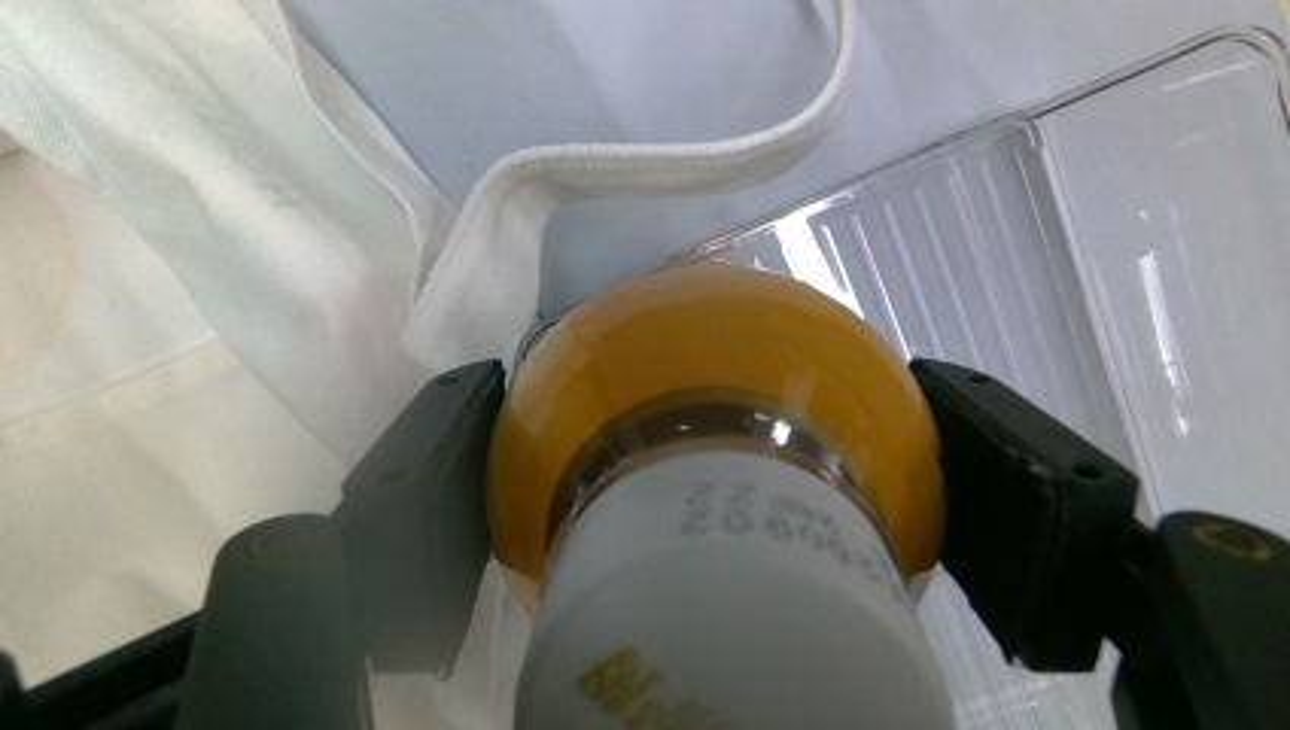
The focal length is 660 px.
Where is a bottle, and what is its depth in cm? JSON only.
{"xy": [719, 503], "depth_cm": 6.0}
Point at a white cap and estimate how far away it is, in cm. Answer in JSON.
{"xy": [728, 618], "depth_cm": 5.2}
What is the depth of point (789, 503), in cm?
6.1
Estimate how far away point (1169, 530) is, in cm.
6.8
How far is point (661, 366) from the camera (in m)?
0.08
